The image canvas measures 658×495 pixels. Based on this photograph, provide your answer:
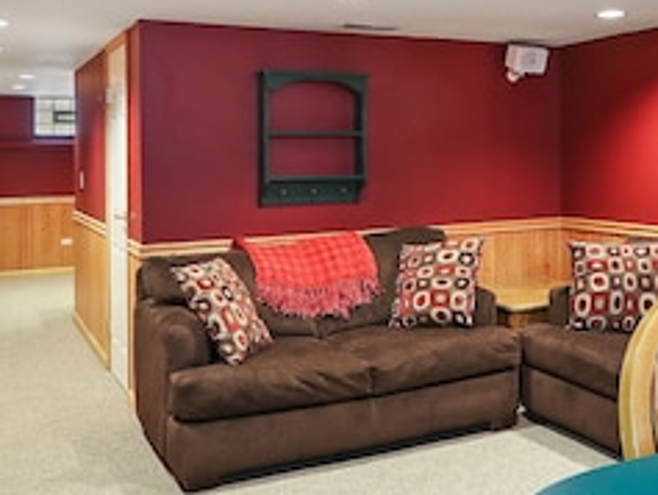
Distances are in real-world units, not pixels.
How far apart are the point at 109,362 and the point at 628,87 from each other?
3.79 meters

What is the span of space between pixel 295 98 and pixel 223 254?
108 cm

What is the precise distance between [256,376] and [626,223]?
2.78 metres

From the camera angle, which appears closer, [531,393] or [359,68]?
[531,393]

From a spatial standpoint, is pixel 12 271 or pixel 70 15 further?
pixel 12 271

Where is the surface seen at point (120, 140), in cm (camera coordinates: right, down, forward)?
(-126, -68, 565)

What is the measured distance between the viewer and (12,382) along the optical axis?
5.98 metres

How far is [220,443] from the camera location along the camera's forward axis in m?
3.93

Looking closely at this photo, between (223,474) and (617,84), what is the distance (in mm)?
3369

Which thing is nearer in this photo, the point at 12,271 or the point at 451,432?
the point at 451,432

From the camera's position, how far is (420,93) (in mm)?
5652

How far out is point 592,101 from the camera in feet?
18.8

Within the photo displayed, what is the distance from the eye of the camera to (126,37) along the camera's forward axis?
535 cm

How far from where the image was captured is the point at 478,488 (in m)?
3.75

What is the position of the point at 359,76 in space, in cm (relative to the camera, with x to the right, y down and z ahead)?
(20, -107, 544)

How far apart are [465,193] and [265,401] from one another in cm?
244

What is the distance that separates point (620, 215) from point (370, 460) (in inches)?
97.9

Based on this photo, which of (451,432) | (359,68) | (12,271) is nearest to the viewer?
(451,432)

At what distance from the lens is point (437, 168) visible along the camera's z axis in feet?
18.9

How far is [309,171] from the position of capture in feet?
17.9

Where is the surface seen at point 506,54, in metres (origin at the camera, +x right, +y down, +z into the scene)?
(1.21, -1.32, 5.81)

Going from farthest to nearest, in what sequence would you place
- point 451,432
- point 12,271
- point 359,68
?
point 12,271 → point 359,68 → point 451,432

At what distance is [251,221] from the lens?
17.4 ft
